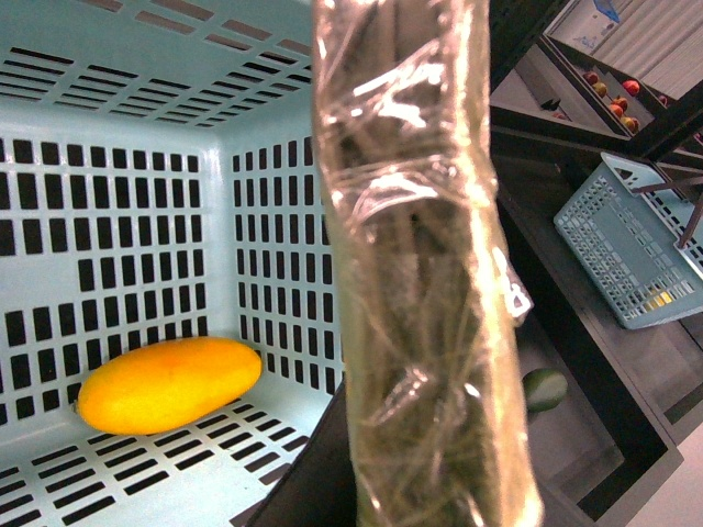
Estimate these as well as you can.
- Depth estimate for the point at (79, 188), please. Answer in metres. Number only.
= 0.27
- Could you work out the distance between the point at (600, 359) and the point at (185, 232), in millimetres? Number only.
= 731
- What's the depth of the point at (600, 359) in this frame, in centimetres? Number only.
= 76
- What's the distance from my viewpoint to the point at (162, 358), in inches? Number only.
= 11
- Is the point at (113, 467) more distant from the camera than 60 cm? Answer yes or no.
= No.
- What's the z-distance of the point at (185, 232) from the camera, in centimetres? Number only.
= 32
